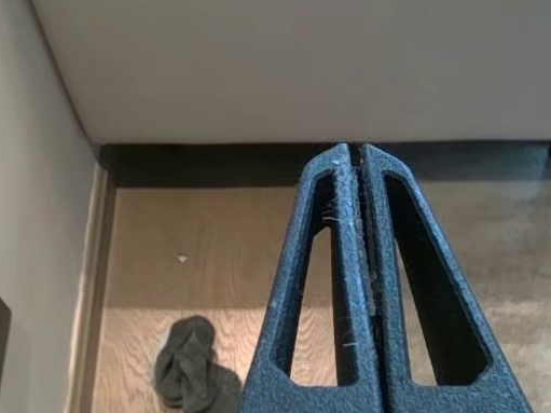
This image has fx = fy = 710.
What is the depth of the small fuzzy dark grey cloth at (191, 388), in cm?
95.3
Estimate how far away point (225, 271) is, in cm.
106.8
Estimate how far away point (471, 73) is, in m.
0.879
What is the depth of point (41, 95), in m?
0.803
